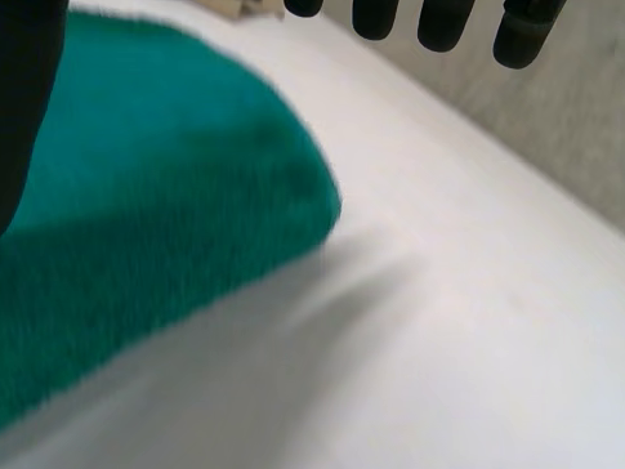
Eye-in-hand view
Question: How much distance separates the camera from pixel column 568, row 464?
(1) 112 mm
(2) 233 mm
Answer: 2

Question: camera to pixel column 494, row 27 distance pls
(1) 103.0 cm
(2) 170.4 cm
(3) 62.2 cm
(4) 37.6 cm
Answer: 3

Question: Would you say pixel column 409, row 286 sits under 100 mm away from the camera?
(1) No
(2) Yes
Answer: 1

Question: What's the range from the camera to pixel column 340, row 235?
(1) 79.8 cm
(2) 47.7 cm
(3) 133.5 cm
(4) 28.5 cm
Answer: 4

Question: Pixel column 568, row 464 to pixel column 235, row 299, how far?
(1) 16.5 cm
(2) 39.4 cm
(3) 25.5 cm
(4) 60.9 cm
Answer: 1

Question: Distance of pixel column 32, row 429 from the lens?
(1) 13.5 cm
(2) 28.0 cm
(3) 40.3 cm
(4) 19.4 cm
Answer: 1

